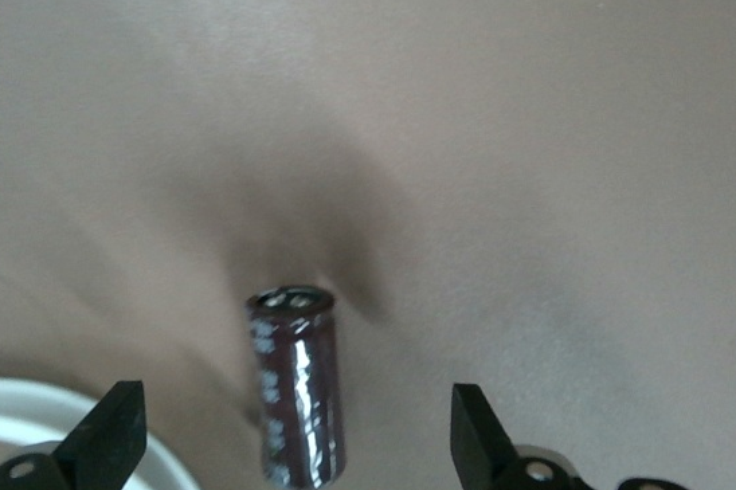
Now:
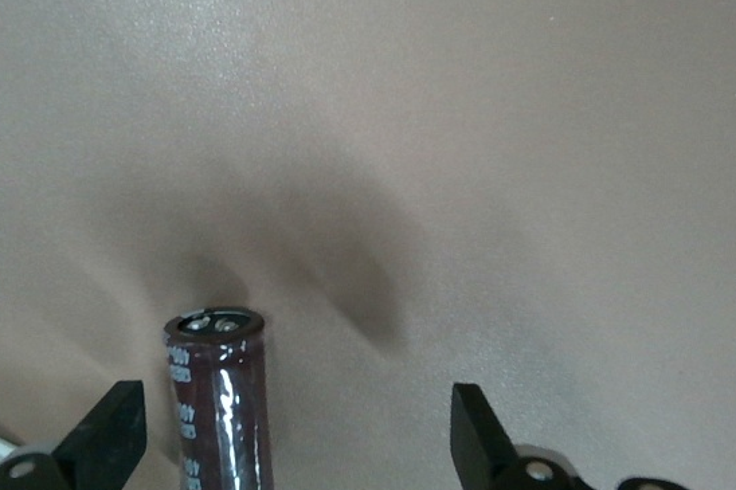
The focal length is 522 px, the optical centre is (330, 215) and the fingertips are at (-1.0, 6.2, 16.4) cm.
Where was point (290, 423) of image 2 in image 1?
[358, 390]
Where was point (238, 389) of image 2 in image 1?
[313, 360]
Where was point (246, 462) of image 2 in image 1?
[320, 424]
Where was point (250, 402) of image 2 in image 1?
[323, 370]
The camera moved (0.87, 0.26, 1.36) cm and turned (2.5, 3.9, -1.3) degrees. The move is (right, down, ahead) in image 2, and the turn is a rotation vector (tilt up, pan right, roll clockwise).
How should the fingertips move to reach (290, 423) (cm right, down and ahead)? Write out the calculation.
Match in image 1: (358, 390)
Lens distortion: small
With the camera's turn undone = (358, 390) rotated by (-2.5, -3.9, 1.3) degrees = (318, 416)
Parallax in x = 318 - 290 = 28 px
Pixels from centre = 318 - 330 = -12 px
Depth = (focal length * move right - pixels from centre * move ahead) / parallax = (522 * 0.87 - (-12) * 1.36) / 28 = (454.14 - (-16.32)) / 28 = 470.46 / 28 = 16.8 cm
Right of the camera = (x - centre x) * depth / focal length = (290 - 330) * 16.8 / 522 = -1.3 cm
Down from the camera = (y - centre y) * depth / focal length = (423 - 215) * 16.8 / 522 = 6.7 cm
Offset = (right, down, depth) - fingertips = (-1.3, 6.7, 16.8) - (-1.0, 6.2, 16.4) = (-0.3, 0.5, 0.4) cm
Between the fingers? yes
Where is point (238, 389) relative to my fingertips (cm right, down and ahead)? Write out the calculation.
Match in image 1: (313, 360)
Lens distortion: small
With the camera's turn undone = (313, 360) rotated by (-2.5, -3.9, 1.3) degrees = (273, 385)
Parallax in x = 273 - 238 = 35 px
Pixels from centre = 273 - 330 = -57 px
Depth = (focal length * move right - pixels from centre * move ahead) / parallax = (522 * 0.87 - (-57) * 1.36) / 35 = (454.14 - (-77.52)) / 35 = 531.66 / 35 = 15.2 cm
Right of the camera = (x - centre x) * depth / focal length = (238 - 330) * 15.2 / 522 = -2.7 cm
Down from the camera = (y - centre y) * depth / focal length = (389 - 215) * 15.2 / 522 = 5.1 cm
Offset = (right, down, depth) - fingertips = (-2.7, 5.1, 15.2) - (-1.0, 6.2, 16.4) = (-1.7, -1.1, -1.2) cm
Between the fingers? maybe
